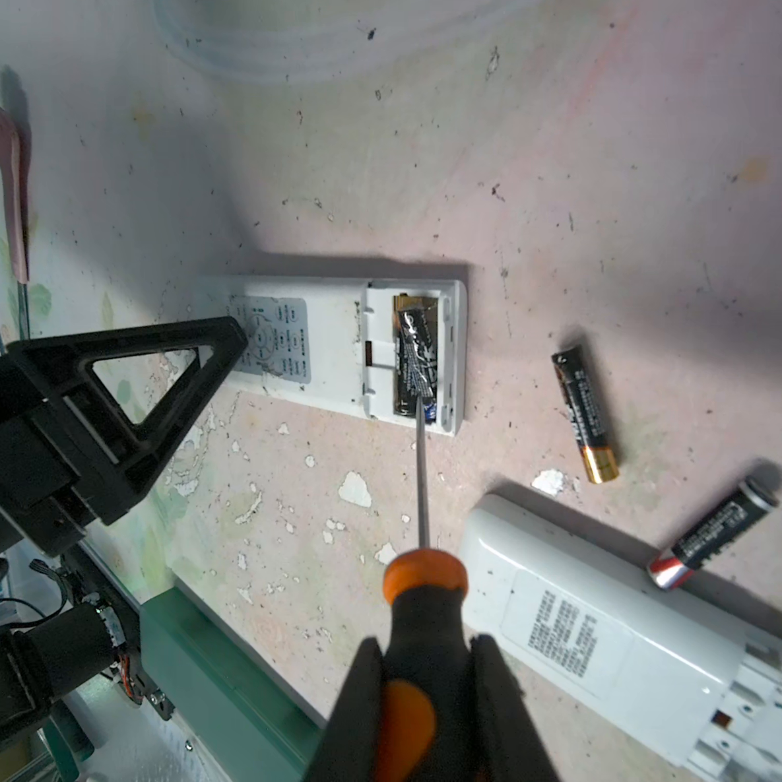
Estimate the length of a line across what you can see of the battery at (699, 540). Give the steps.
Real size ≈ 4.2 cm
Endpoints: (653, 579), (765, 488)
Apparent size = √((765 - 653)² + (579 - 488)²) = 144 px
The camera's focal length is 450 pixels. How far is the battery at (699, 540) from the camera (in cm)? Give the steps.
Distance from the camera = focal length × real size / apparent size = 450 × 4.2 / 144 = 13.1 cm
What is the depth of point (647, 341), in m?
0.14
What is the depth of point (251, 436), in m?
0.26
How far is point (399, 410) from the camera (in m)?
0.18
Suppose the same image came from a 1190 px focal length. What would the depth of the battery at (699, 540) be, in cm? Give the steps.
Distance from the camera = focal length × real size / apparent size = 1190 × 4.2 / 144 = 34.7 cm
